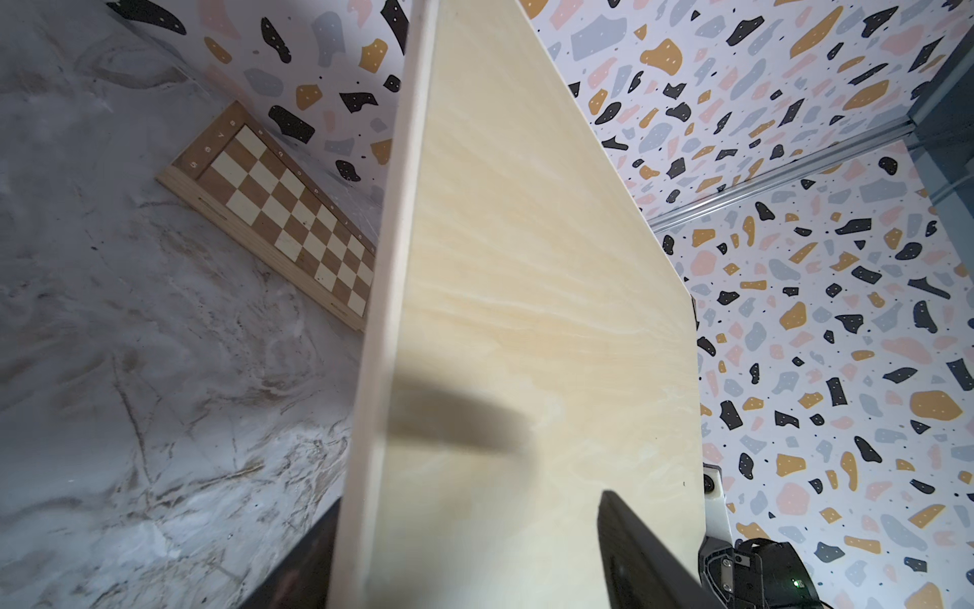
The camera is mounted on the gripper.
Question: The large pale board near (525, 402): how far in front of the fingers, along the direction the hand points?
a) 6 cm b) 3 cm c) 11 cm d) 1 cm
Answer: b

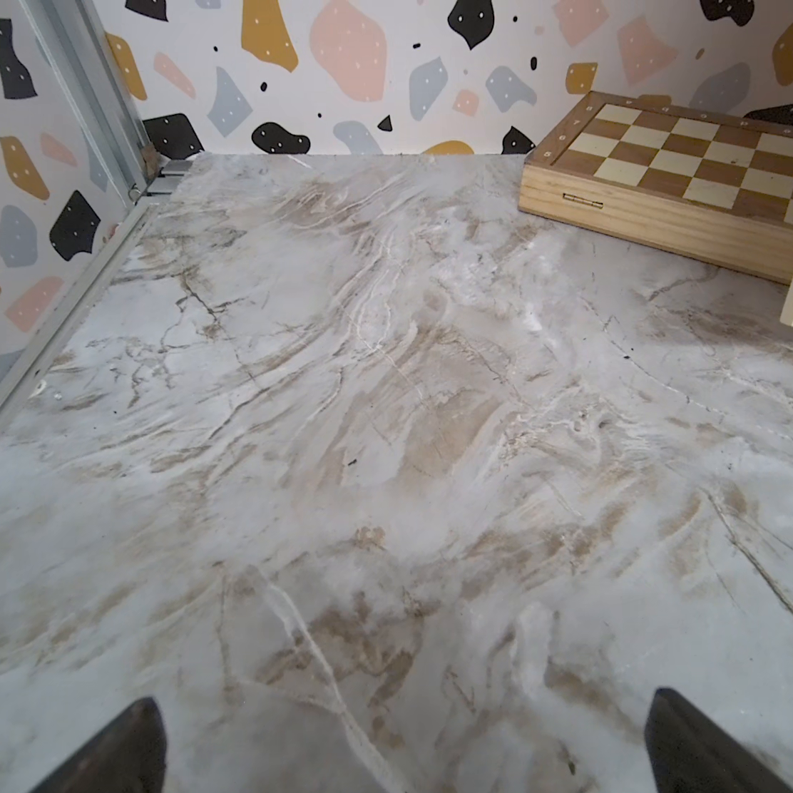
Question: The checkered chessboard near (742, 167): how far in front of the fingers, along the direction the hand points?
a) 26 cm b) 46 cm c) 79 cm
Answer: a

